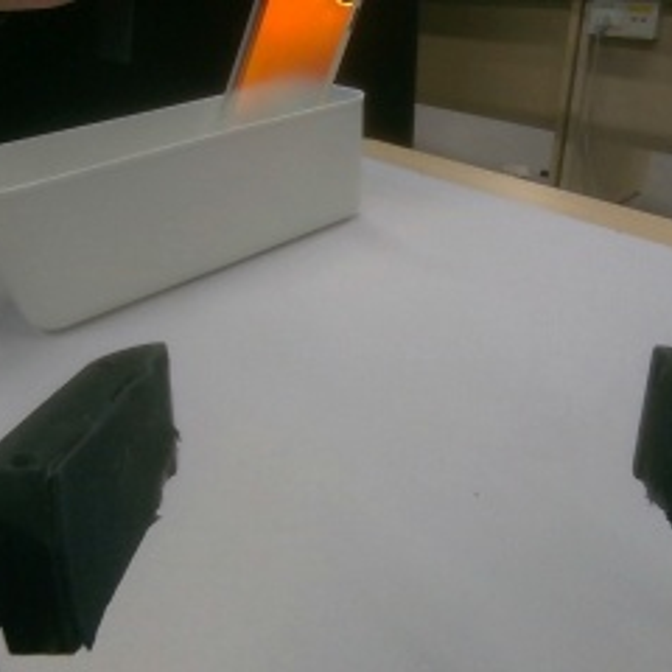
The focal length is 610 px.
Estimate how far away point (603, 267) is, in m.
0.41
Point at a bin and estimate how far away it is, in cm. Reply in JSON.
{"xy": [163, 183], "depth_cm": 37.3}
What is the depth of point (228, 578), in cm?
22.9
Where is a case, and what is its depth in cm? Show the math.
Pixel: (298, 43)
Edge pixels: (242, 41), (338, 71)
Size in pixels = √((338 − 242)² + (71 − 41)²) = 101 px
Actual size ≈ 7.4 cm
Distance from the camera = focal length × actual size ÷ size in pixels = 610 × 7.4 ÷ 101 = 44.7 cm
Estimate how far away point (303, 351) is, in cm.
34.9
